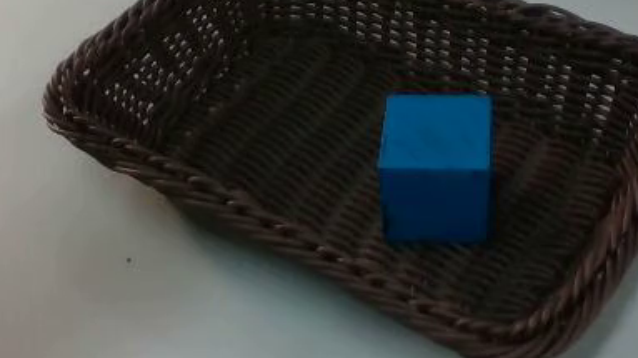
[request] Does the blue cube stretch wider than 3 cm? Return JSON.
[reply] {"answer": true}
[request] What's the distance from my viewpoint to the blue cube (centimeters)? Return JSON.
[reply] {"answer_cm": 44.1}
